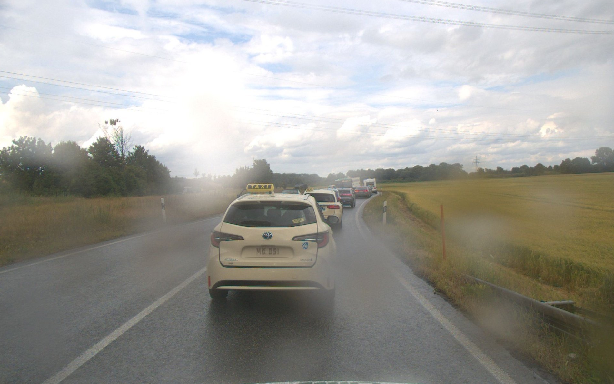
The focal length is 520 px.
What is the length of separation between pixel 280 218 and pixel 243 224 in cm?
179

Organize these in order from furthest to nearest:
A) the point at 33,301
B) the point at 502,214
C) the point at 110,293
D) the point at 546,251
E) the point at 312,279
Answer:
the point at 502,214, the point at 546,251, the point at 110,293, the point at 33,301, the point at 312,279

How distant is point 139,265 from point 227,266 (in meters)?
4.84

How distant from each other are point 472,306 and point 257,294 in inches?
107

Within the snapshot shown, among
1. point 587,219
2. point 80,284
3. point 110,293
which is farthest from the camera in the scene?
point 587,219

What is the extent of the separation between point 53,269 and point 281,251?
19.5ft

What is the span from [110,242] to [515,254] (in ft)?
40.2

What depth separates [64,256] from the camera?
12.0 metres

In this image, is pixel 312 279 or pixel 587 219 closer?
pixel 312 279

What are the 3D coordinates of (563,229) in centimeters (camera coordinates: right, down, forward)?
(1137, 158, 2294)

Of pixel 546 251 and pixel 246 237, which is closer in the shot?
pixel 246 237

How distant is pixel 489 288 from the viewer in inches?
278

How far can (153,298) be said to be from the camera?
7453 millimetres

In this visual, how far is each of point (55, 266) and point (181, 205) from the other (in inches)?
1073

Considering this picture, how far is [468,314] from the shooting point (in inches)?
260

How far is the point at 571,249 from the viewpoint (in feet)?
51.9

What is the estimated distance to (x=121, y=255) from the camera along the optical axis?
12239mm

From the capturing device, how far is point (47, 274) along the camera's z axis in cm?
940

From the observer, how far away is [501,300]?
22.0ft

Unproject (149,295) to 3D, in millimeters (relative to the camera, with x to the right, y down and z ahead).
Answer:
(-2277, 1425, 7555)

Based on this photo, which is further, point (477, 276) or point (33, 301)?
point (477, 276)

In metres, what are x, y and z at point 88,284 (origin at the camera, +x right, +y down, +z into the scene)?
(-3.54, 1.43, 8.50)

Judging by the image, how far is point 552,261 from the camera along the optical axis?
13754mm
